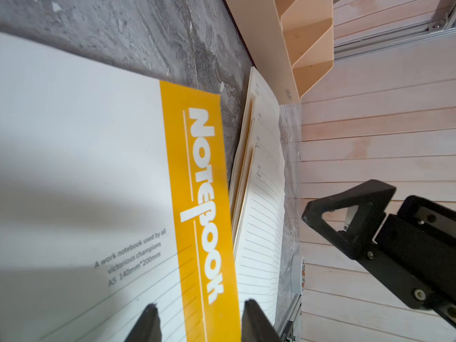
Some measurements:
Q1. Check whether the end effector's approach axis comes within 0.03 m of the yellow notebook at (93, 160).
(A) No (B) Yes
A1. A

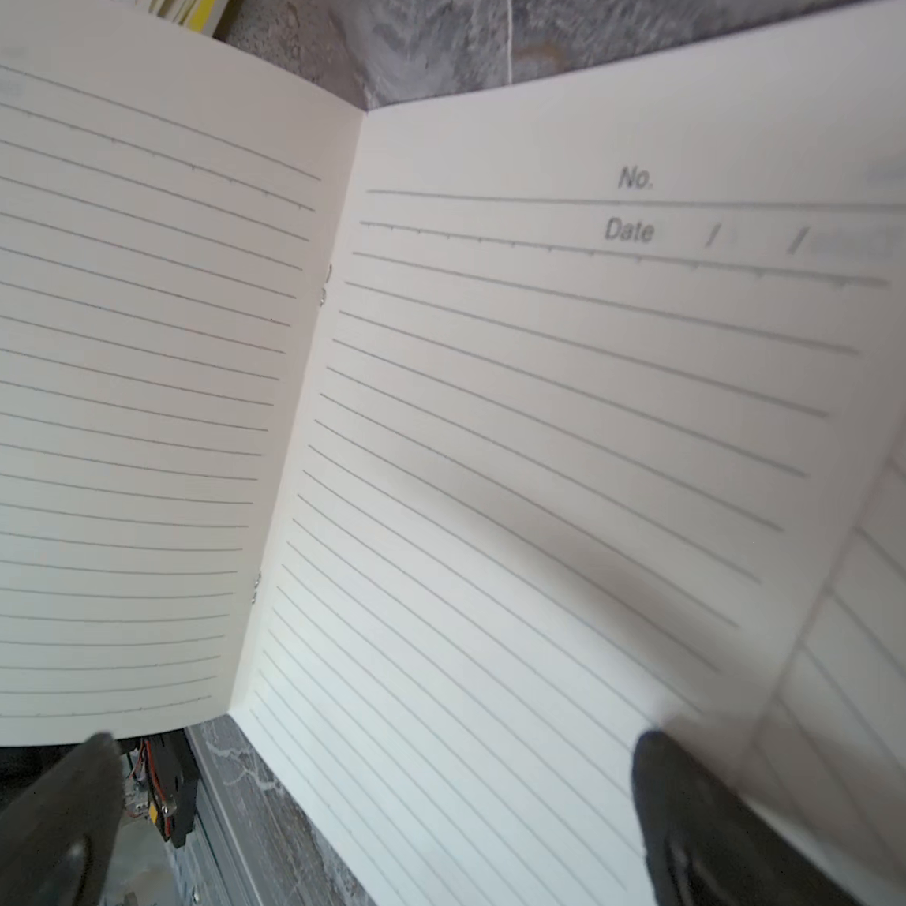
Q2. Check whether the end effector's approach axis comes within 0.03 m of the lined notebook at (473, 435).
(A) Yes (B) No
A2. B

